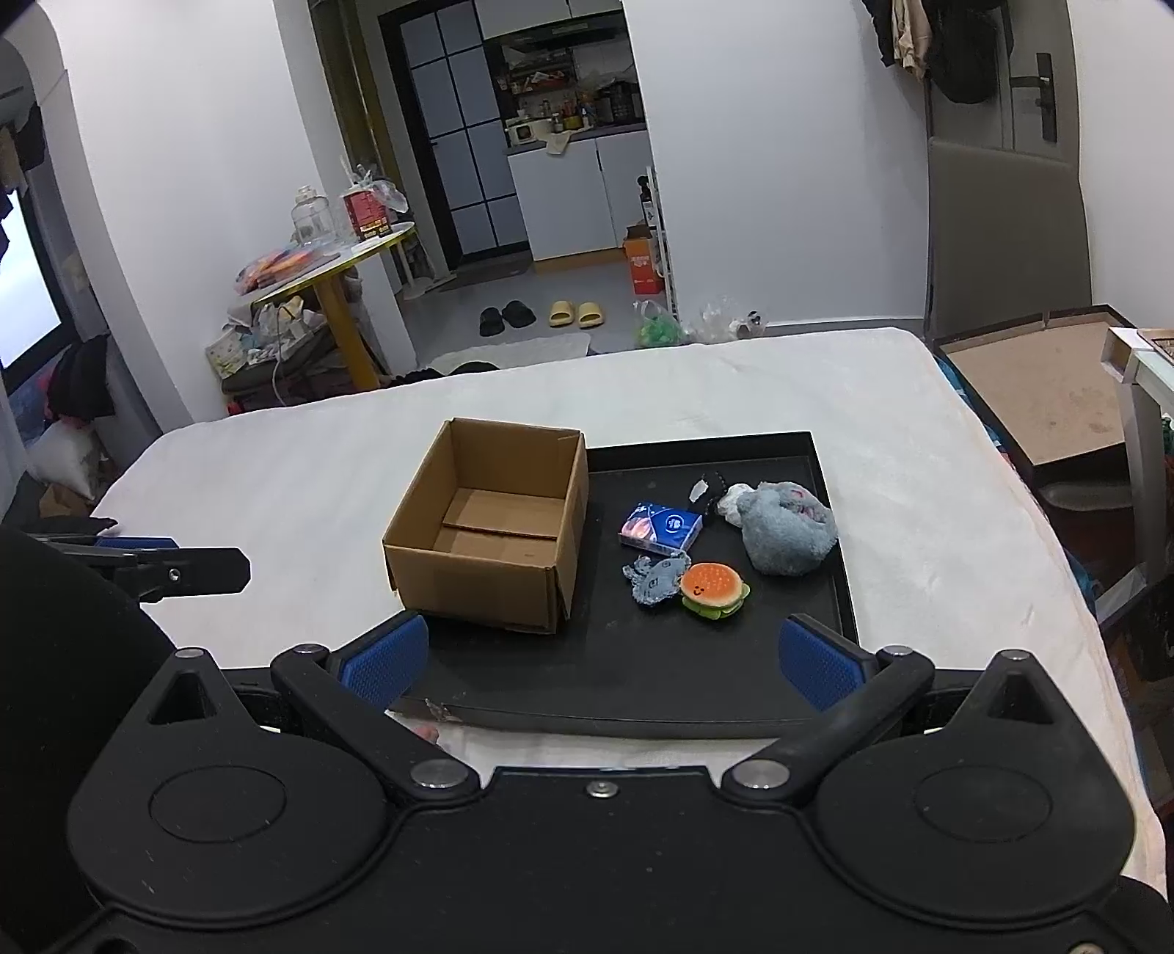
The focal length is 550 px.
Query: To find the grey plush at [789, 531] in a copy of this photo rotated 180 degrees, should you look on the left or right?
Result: left
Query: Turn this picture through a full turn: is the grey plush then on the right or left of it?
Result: right
